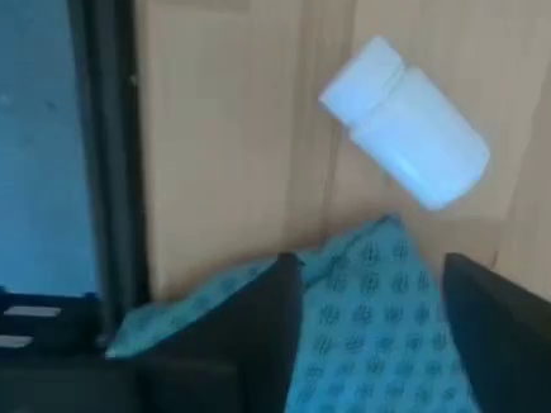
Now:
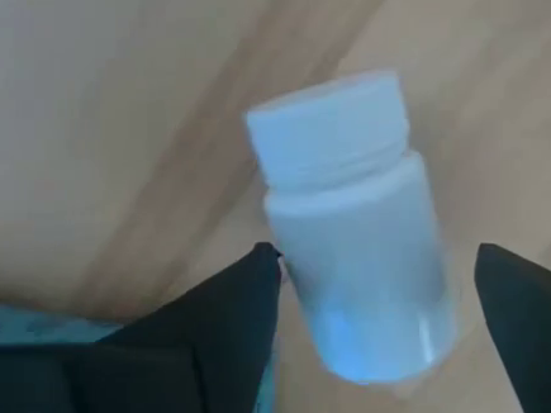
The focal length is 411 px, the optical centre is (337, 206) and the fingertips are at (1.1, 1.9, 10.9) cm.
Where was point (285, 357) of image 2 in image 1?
[403, 214]
